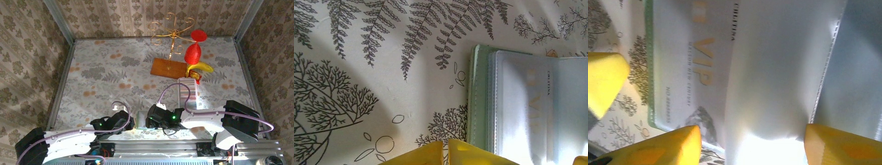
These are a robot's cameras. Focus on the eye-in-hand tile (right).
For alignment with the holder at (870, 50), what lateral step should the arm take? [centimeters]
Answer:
5.0 to the right
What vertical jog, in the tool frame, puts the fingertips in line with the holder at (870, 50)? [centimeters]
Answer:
4.0 up
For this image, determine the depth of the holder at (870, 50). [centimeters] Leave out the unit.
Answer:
8.4
